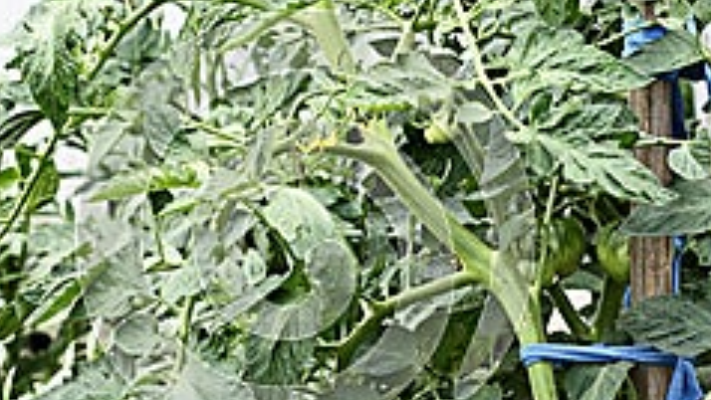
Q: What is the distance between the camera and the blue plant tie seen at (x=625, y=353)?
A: 7.9 ft
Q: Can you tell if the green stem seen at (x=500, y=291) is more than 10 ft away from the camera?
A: no
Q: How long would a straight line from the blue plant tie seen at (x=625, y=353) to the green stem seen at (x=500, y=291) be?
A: 0.3 ft
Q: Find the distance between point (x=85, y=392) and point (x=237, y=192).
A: 0.8 ft
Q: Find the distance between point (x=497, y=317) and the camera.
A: 8.1 ft
